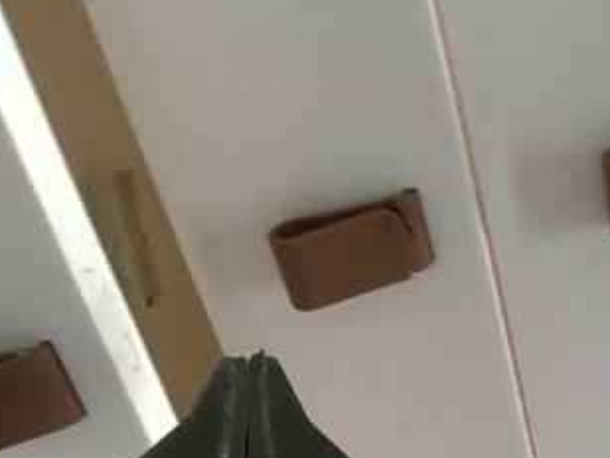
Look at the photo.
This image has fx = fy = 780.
**Find the depth of point x=387, y=113. (Unit: centimetres) Leave out the unit.**
17.8

**Distance of point x=350, y=151 from the lens? (Unit: centimetres) Leave out the unit.**
18.2

**Give an estimate of the distance between point x=275, y=109 and point x=435, y=305. (Unit: centimetres) Leave out the unit.**
6.3

**Not the pixel distance, the real one: how far is point x=275, y=158 from point x=143, y=18? (Unit: centimetres) Leave out the unit.**
4.4

